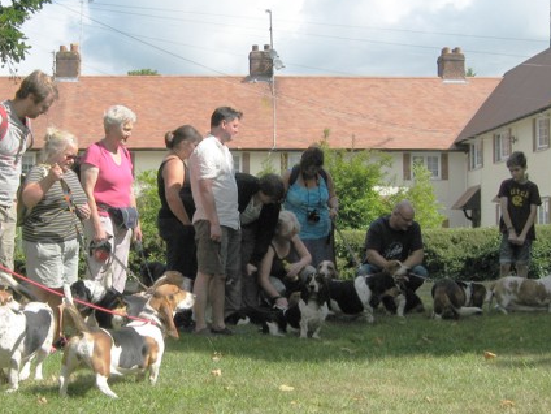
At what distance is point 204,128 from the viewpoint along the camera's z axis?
43271 millimetres

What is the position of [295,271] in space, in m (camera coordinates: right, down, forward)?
(0.22, 0.71, 10.37)

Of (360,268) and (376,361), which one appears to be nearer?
(376,361)

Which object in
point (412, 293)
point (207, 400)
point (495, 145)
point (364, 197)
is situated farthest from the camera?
point (495, 145)

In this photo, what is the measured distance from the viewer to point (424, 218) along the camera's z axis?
34.1 metres

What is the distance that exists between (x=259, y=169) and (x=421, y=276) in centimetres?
3177

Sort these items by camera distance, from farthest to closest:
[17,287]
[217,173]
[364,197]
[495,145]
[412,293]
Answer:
[495,145] → [364,197] → [412,293] → [217,173] → [17,287]

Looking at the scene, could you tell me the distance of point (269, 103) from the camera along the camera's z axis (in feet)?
148

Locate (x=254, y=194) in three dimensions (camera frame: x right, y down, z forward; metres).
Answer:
(-0.22, -0.13, 9.75)

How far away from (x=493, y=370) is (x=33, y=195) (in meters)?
3.71

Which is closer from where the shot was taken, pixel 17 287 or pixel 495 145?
pixel 17 287

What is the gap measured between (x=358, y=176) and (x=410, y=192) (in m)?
3.71

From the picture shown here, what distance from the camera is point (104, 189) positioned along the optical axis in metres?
8.22

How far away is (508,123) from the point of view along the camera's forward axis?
38802mm

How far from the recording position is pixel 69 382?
6181 millimetres

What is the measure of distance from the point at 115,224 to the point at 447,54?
4210 cm

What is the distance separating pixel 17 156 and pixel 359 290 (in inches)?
176

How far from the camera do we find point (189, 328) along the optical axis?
9557 mm

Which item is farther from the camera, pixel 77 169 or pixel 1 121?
pixel 77 169

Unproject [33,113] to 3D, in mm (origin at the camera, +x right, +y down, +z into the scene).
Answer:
(-1793, -688, 6939)

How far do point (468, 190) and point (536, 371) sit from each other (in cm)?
3802

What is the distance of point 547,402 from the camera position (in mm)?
5653

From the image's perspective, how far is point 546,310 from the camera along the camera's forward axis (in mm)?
11228
